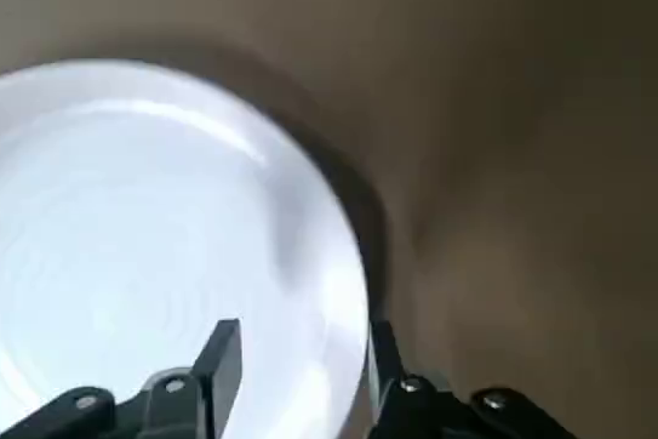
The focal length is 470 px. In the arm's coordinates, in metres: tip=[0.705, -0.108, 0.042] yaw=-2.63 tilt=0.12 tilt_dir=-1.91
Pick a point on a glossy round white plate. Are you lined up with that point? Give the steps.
Glossy round white plate: at (127, 207)
Going straight down, the gripper lands at: (304, 309)
Offset right in the image: about -0.068 m
Offset up in the image: about 0.042 m
Image right, in the arm's axes = (cos(yaw), sin(yaw)) = (cos(-2.63), sin(-2.63)) = (-0.872, -0.490)
Image up, in the arm's axes = (-sin(yaw), cos(yaw)) = (0.490, -0.872)
Move = offset right * image right + offset up * image up = -0.068 * (-0.872, -0.490) + 0.042 * (0.490, -0.872) = (0.080, -0.003) m
New position = tip + move = (0.705, -0.108) + (0.080, -0.003) = (0.785, -0.111) m
Distance to move = sqrt(0.080^2 + (-0.003)^2) = 0.080 m
Lined up (within 0.02 m)? 0.080 >= 0.02, so no
